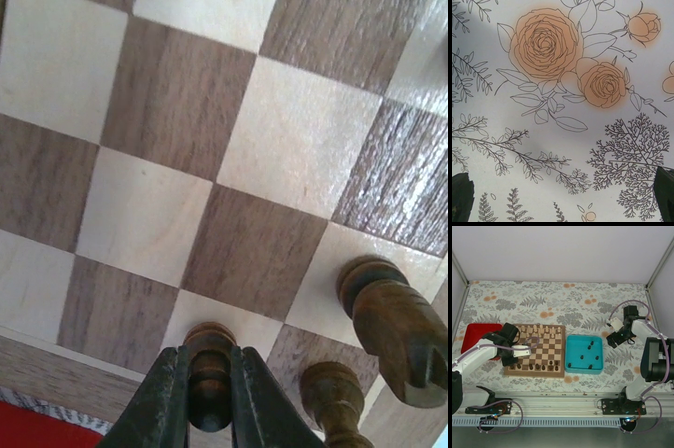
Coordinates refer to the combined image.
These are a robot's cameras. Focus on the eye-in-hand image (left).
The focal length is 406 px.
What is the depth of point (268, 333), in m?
0.11
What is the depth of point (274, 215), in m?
0.10
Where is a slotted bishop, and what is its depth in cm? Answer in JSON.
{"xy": [397, 332], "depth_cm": 7.3}
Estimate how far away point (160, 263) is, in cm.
10.8
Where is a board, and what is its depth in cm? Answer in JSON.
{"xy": [177, 140], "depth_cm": 9.8}
